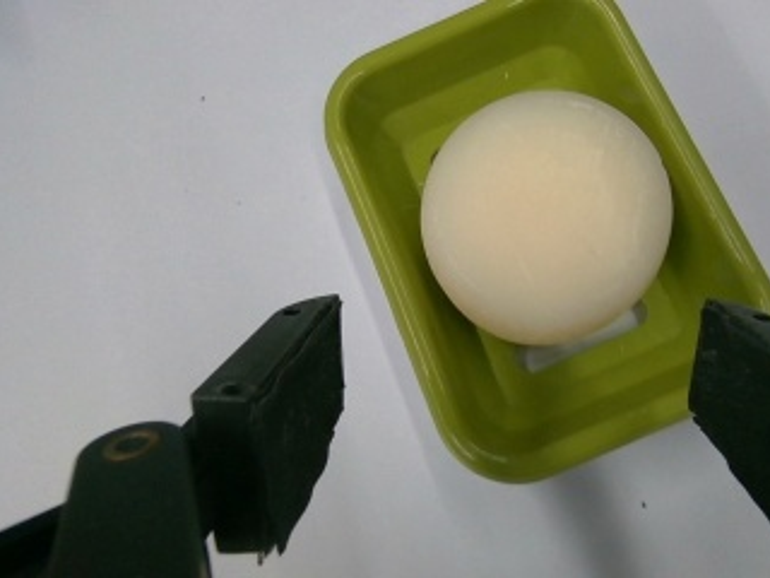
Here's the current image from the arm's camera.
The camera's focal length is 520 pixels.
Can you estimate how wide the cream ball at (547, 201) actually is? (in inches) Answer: 2.5
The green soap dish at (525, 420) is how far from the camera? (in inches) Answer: 5.8
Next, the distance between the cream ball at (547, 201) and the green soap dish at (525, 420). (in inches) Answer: 2.4
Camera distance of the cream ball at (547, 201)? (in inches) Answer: 5.1
